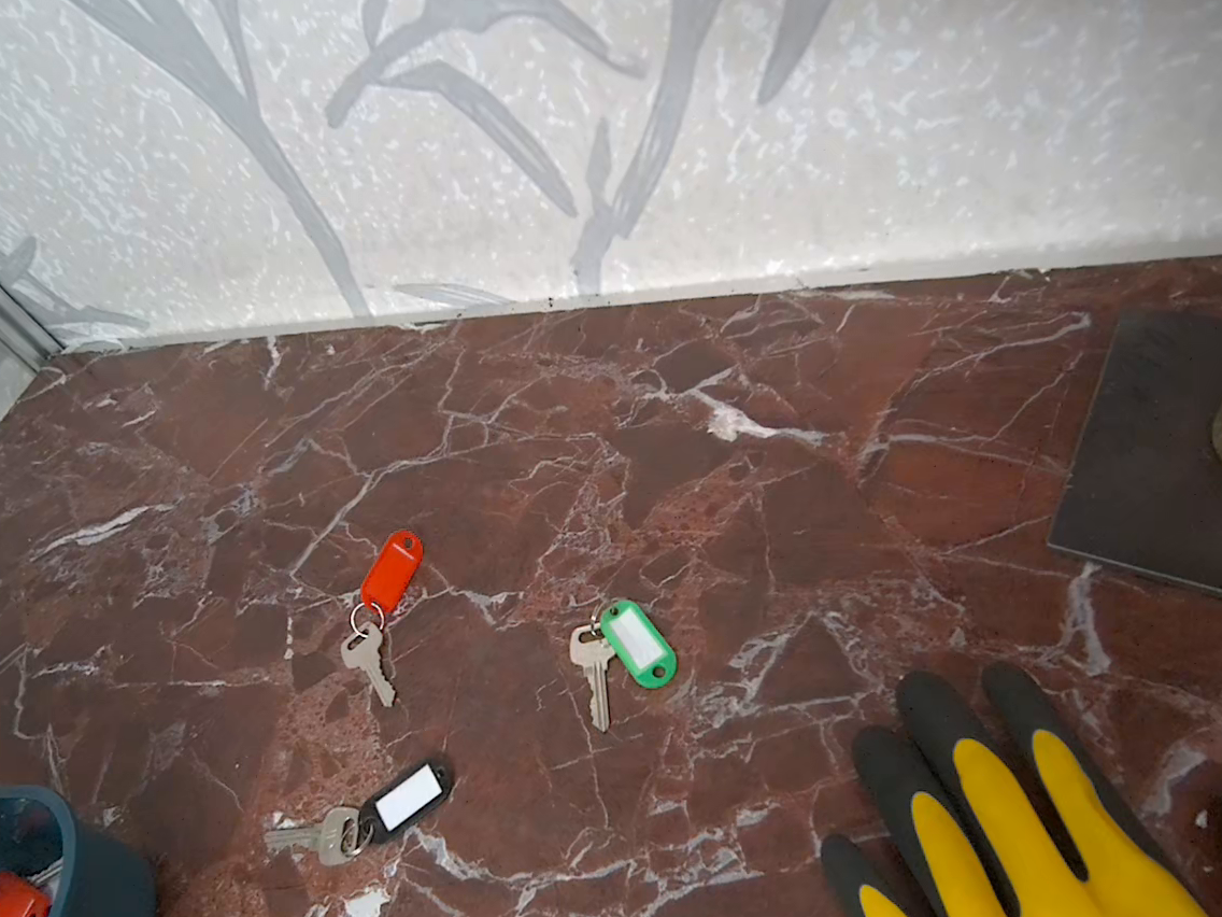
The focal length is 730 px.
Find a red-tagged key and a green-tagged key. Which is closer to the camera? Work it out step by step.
Red-tagged key: at (399, 561), depth ≈ 41.3 cm
Green-tagged key: at (642, 650), depth ≈ 34.8 cm
Depths: 34.8 < 41.3
Closer to the camera: green-tagged key
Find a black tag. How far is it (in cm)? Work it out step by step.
Position in the image: (421, 785)
Endpoints: (367, 828), (449, 767)
Apparent size = √((449 - 367)² + (828 - 767)²) = 102 px
Physical size ≈ 4.6 cm
Distance from the camera = focal length × physical size / apparent size = 730 × 4.6 / 102 = 32.9 cm
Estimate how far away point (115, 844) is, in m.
0.34
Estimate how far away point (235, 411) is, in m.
0.56
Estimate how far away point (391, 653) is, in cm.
39.5
